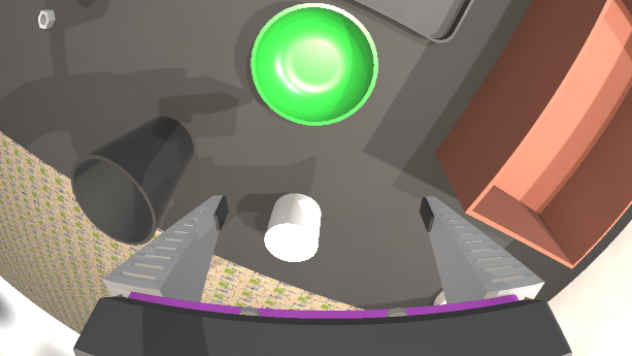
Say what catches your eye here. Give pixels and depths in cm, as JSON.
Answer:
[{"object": "bowl", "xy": [314, 64], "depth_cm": 22.6}, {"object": "cylinder", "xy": [294, 228], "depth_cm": 26.1}, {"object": "cup", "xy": [147, 166], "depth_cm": 19.7}, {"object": "bin", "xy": [575, 135], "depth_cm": 23.2}, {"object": "nut", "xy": [46, 19], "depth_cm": 19.7}]

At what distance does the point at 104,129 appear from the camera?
0.275 meters

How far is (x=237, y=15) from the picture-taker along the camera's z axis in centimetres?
21.2

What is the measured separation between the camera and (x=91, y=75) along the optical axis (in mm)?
242

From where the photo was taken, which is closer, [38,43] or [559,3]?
[559,3]

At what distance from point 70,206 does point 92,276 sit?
2.539 ft

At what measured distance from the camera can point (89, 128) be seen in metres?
0.276

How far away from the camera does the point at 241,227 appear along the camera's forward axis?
1.081ft

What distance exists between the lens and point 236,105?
0.254 metres

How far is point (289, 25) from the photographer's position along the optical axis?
205 mm

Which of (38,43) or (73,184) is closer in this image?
(73,184)

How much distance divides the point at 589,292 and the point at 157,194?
0.580 metres

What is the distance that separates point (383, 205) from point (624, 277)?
405mm

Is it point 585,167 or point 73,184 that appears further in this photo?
point 585,167

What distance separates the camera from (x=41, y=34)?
0.704ft

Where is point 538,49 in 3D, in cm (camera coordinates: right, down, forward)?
(15.7, -9.1, 16.1)

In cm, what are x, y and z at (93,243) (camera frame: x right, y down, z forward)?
(-154.2, 45.2, 168.6)

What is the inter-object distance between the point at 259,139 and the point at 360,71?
0.109 m
